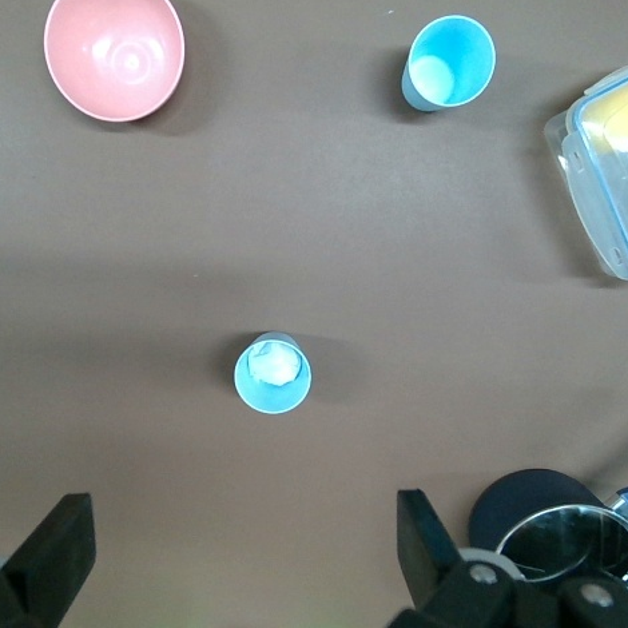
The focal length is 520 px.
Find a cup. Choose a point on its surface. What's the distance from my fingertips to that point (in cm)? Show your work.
Where the fingertips would meet: pixel (247, 497), depth ≈ 16.4 cm
Cup: pixel (273, 368), depth ≈ 57.8 cm
Forward = object depth - fingertip depth = 57.8 - 16.4 = 41.4 cm
Right of the fingertips ≈ 0.2 cm
Down from the fingertips ≈ 0.6 cm
Distance = √(forward² + right² + down²) = √(41.4² + 0.2² + 0.6²) = 41.4 cm
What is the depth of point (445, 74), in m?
0.521
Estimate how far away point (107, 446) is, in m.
0.616
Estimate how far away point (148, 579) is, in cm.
64.9
